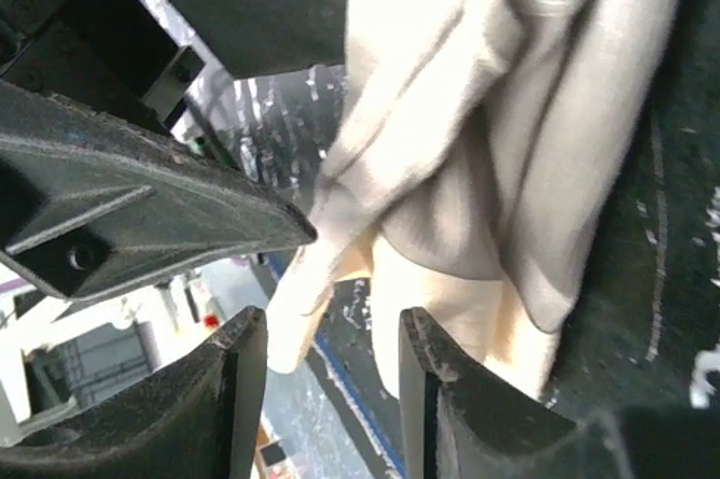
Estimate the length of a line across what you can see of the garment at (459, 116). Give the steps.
Actual span: about 6.4 cm
Opposite edges: (348, 91), (622, 155)
Apparent span = sqrt((622 - 348)^2 + (155 - 91)^2) = 281 px
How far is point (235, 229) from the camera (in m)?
0.140
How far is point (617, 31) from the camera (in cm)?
10.9
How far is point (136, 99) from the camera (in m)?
0.190
